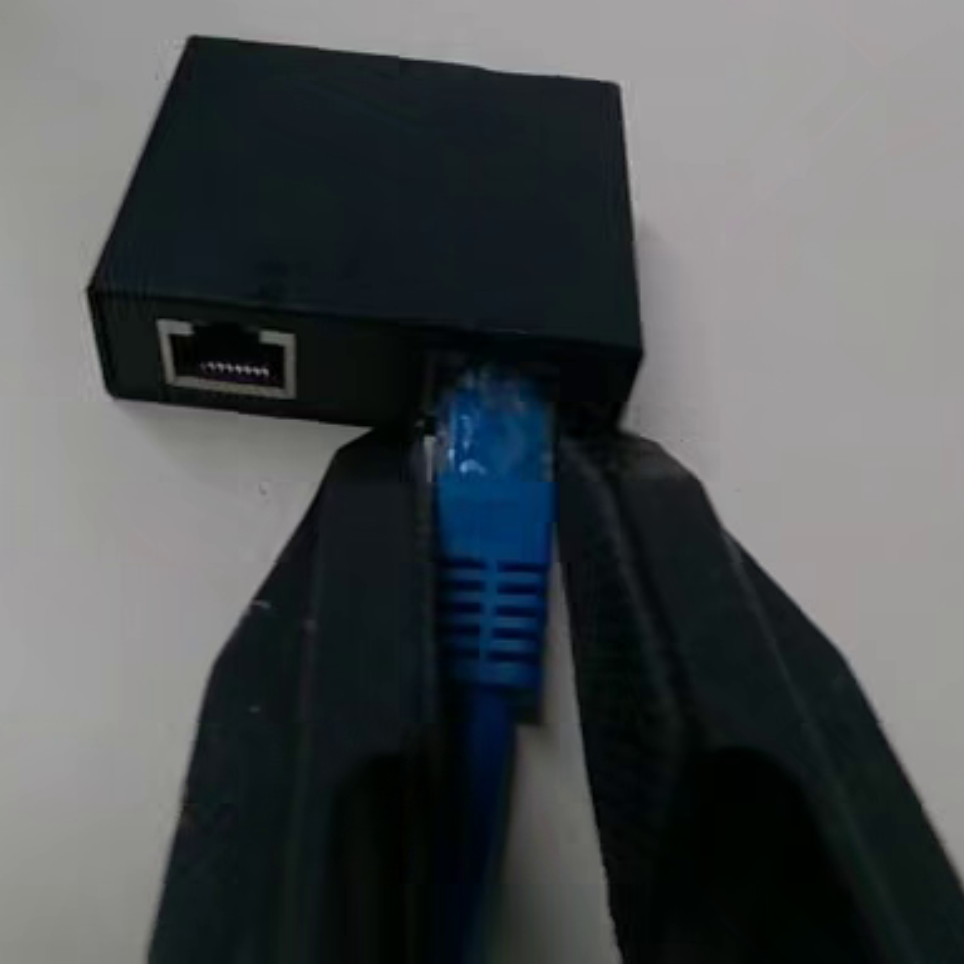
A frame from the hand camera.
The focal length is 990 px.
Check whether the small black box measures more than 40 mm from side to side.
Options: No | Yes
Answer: Yes
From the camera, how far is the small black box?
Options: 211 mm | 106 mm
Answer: 106 mm
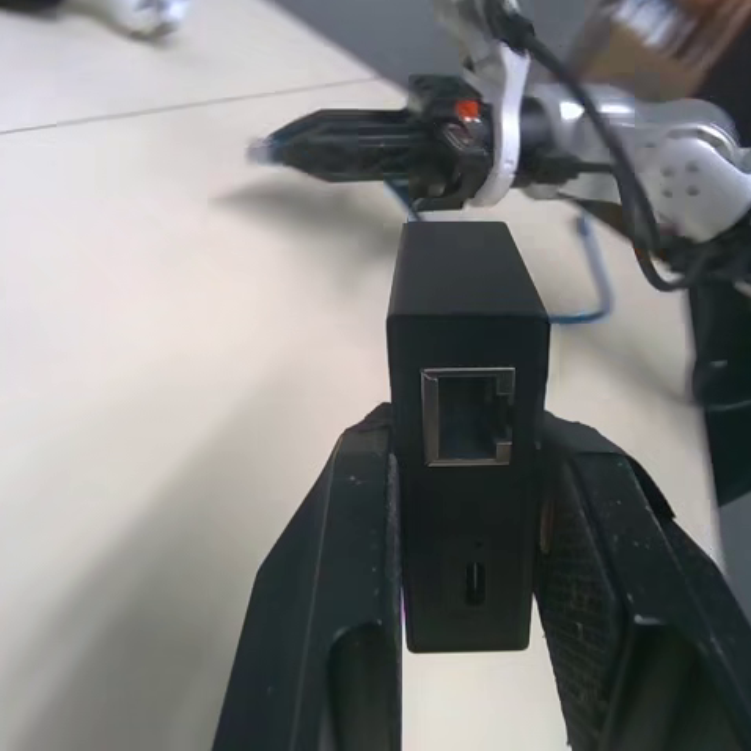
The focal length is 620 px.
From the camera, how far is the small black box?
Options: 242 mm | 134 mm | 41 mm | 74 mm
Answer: 74 mm
